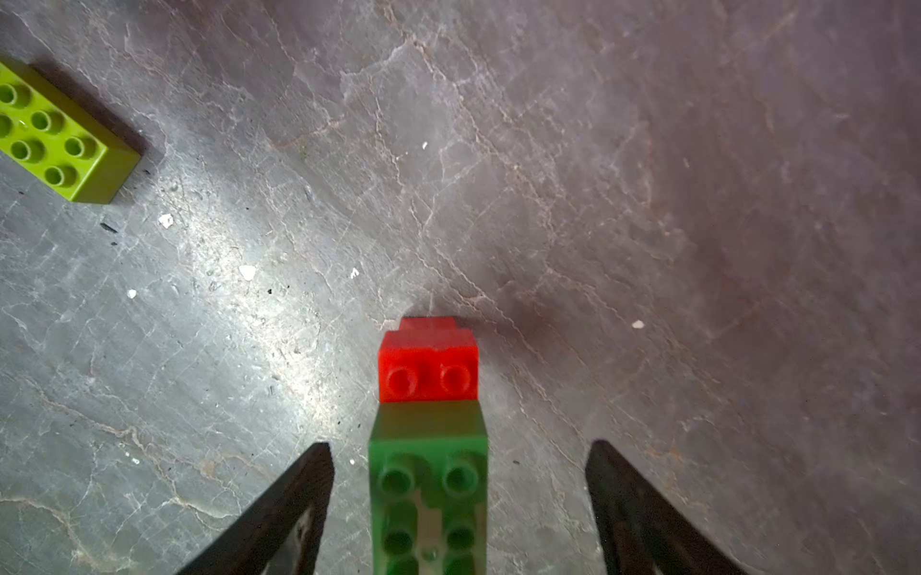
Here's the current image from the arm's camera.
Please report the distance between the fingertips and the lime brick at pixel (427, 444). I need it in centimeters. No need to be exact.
2
